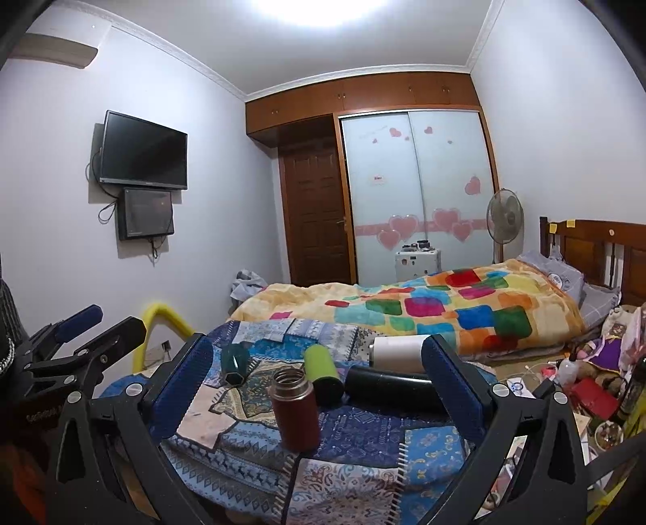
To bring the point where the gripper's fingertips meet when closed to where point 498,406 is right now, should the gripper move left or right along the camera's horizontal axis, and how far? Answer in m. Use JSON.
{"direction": "right", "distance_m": 0.058}

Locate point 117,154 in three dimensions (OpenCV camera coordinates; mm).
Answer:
(-1082, -621, 931)

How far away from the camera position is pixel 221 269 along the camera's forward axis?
79.59 inches

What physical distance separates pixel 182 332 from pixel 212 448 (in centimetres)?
141.0

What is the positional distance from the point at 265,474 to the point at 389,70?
2951 mm

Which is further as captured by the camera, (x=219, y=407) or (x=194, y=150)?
(x=194, y=150)

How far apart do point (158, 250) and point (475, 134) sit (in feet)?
9.377

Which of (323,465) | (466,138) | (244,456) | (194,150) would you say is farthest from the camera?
(466,138)

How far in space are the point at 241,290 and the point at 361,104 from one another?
2109 millimetres

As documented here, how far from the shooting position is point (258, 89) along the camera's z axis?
223.1cm

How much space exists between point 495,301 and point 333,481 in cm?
91.9

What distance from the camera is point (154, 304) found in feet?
4.239

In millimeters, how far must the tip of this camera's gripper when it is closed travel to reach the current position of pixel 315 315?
770

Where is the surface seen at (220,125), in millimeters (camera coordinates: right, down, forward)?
(-909, -1362, 1983)

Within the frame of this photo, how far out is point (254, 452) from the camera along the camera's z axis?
291 mm

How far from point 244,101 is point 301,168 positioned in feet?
3.713

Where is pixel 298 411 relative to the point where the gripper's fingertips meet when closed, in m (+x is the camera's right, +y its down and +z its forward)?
(-0.023, 0.146, 0.151)

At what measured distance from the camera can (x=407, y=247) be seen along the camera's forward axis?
2.037 metres

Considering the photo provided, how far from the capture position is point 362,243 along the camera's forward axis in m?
2.364

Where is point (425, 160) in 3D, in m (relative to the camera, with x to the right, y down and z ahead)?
(1.031, -1.015, 2.036)

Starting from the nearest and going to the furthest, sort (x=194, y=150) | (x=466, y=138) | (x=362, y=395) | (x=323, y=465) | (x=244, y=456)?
1. (x=323, y=465)
2. (x=244, y=456)
3. (x=362, y=395)
4. (x=194, y=150)
5. (x=466, y=138)

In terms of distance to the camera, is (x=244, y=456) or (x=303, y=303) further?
(x=303, y=303)

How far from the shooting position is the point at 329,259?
10.110 feet

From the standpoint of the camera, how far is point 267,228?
2.902 metres

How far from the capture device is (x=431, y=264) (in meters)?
1.830

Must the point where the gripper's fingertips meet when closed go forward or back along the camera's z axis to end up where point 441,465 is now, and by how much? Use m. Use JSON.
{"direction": "forward", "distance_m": 0.091}

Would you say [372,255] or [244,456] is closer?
[244,456]
